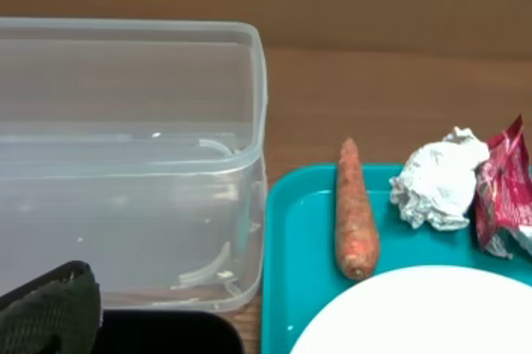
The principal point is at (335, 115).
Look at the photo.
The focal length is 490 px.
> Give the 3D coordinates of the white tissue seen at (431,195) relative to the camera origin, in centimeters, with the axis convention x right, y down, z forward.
6.6, 5.3, 33.3
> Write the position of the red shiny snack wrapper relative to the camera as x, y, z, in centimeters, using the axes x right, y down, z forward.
12.2, 6.7, 33.7
